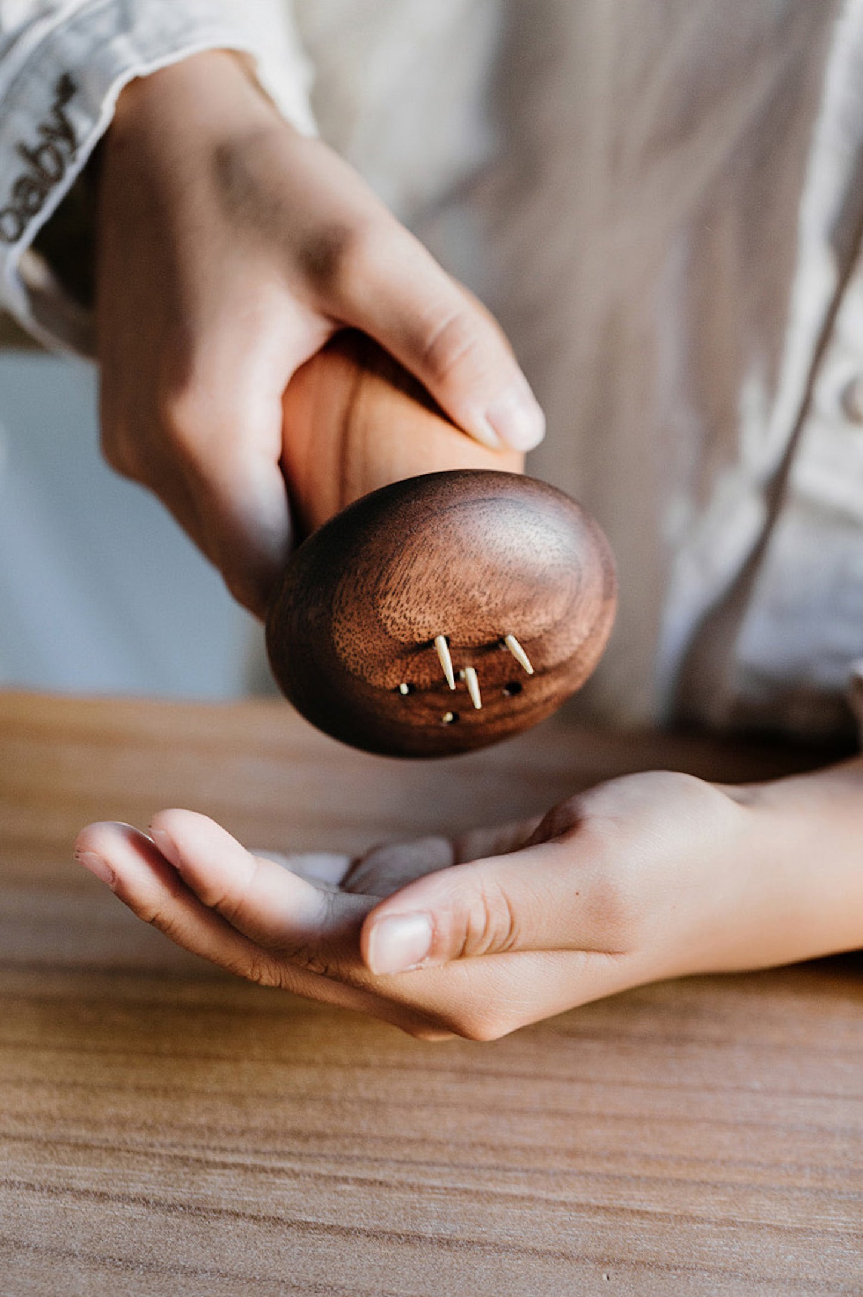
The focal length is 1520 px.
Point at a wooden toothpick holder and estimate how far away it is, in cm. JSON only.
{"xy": [423, 571], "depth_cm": 31.7}
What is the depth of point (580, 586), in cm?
33.4
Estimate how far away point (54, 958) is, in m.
0.401
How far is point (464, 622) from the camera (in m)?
0.322
